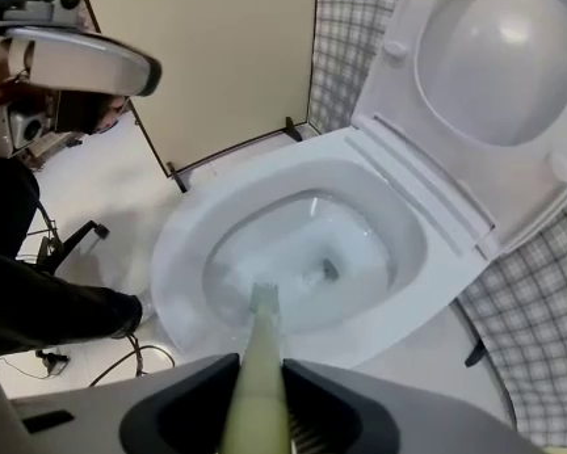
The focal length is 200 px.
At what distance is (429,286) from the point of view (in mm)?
228

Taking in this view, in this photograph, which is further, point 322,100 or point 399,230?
point 322,100

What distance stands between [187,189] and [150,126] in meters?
0.330

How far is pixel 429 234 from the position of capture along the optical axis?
27.7cm

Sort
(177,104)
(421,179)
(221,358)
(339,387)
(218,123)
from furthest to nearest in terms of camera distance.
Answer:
(218,123) > (177,104) > (421,179) > (221,358) > (339,387)

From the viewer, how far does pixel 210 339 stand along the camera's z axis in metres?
0.182

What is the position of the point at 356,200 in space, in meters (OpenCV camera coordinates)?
(0.155, -0.059, 0.419)

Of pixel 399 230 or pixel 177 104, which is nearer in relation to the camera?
pixel 399 230

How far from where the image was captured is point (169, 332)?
0.178 m

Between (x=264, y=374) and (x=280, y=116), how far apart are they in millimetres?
1217

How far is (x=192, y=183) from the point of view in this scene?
3.022 ft

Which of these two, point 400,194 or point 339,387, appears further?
point 400,194

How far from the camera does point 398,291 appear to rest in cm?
22.4

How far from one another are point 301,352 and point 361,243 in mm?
319

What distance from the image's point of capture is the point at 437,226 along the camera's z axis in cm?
27.7

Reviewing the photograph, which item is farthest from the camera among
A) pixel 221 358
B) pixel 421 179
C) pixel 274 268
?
pixel 274 268

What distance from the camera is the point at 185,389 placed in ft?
0.175

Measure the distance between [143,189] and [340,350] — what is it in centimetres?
113.0

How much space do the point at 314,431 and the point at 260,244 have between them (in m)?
0.397

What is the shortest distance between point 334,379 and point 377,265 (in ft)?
1.235

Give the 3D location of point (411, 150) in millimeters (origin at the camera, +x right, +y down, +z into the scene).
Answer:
(235, -147, 335)

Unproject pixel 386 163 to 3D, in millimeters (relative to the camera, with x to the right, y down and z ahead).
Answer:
(186, -119, 344)

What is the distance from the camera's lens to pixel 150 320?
542 mm
